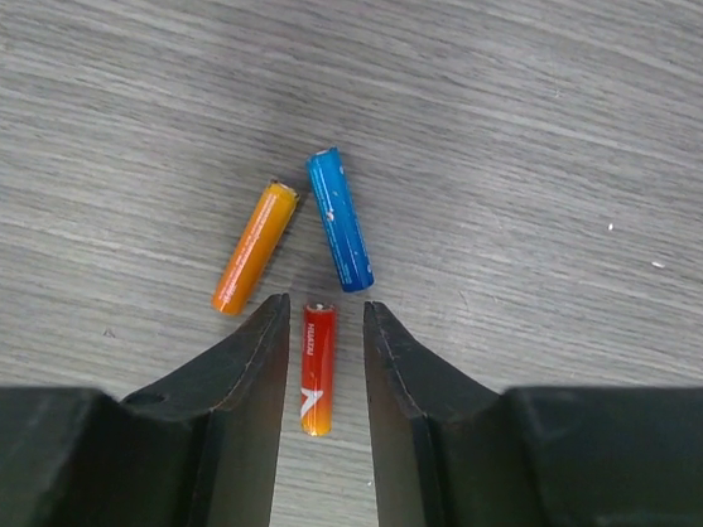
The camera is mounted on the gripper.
depth of the blue battery seen at (340, 237)
Round it.
roughly 0.15 meters
how far away is the orange battery seen at (254, 247) from the camera in this shot
Round it.
roughly 0.14 meters
What's the z-distance of the red-orange battery seen at (317, 367) from the camera? Round it.
roughly 0.15 meters
How far is the spot at pixel (270, 49) to the blue battery seen at (340, 237)? Round it.
roughly 0.06 meters
From where this photo was taken, how far away is the spot at pixel (424, 116)? Round it.
roughly 0.15 meters
What's the camera's distance to the spot at pixel (164, 188)? Round it.
roughly 0.15 meters
Tell me how far into the scene the spot at pixel (423, 353) sits, measured from the camera. Round it.
roughly 0.10 meters
